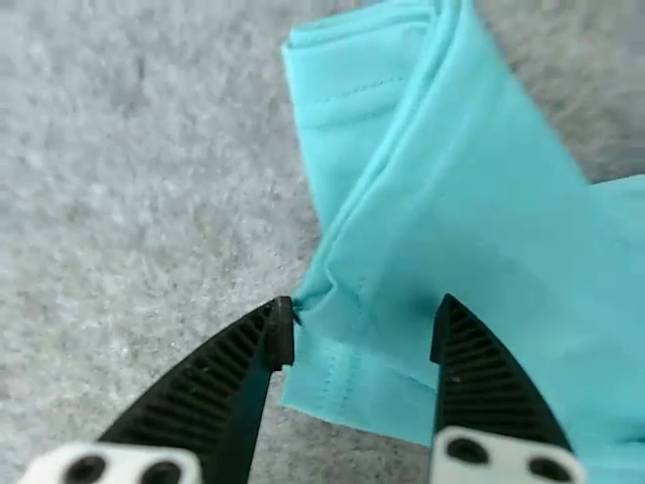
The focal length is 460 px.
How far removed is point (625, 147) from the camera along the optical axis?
128 mm

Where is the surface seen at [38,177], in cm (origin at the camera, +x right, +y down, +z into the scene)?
(-7.5, -1.6, 12.6)

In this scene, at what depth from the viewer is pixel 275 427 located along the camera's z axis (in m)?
0.16

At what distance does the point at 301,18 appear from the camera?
114mm

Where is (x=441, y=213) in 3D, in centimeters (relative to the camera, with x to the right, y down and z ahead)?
(3.6, -0.6, 12.5)

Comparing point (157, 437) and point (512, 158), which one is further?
point (512, 158)

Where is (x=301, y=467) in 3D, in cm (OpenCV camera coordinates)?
(-0.3, 8.3, 16.6)

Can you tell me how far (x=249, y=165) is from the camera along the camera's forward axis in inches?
4.99

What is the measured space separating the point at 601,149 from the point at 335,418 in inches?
4.34

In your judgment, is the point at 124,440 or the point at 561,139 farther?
the point at 561,139

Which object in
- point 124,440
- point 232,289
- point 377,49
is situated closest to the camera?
point 124,440

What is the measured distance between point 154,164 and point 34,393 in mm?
90

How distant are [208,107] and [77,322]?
79 millimetres

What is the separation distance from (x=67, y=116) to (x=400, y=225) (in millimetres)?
93

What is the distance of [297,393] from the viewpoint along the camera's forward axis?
0.14m

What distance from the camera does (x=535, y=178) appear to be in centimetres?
12.3

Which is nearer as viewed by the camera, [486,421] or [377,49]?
[486,421]

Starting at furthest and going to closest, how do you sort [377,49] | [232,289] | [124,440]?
[232,289]
[377,49]
[124,440]

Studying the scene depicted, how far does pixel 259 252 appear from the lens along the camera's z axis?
0.14 metres

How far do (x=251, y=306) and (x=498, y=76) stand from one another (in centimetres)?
9.4

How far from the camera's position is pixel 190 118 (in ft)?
0.40

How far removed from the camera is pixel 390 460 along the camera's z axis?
6.55 inches

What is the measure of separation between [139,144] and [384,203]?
0.221ft
